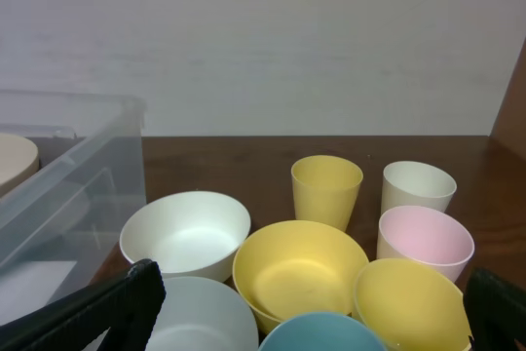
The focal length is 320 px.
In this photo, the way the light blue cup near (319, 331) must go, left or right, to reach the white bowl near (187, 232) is left.
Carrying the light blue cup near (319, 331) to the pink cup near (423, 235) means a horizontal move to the right in the frame.
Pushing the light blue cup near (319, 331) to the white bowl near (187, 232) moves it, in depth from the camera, farther
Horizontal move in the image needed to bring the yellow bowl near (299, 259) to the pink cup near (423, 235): right.
